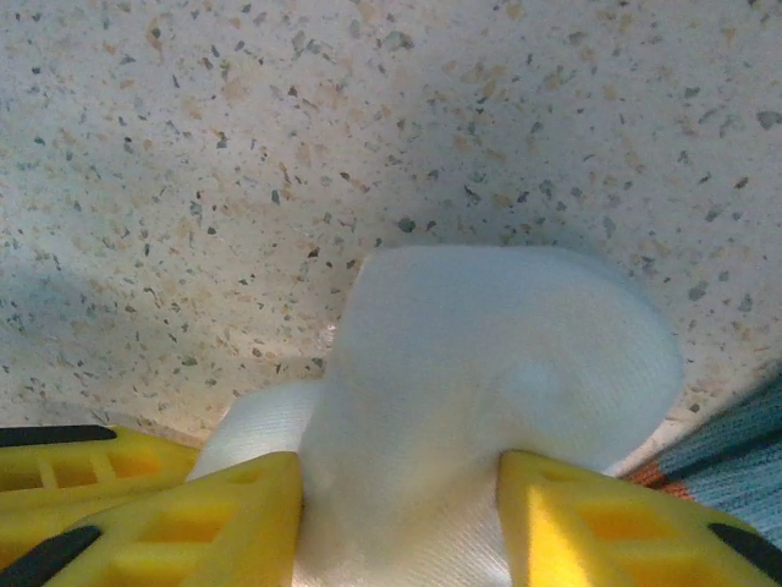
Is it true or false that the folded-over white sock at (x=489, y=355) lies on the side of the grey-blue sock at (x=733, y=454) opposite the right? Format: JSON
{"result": "true"}
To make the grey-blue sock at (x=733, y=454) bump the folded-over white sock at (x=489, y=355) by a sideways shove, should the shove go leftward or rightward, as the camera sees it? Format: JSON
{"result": "leftward"}
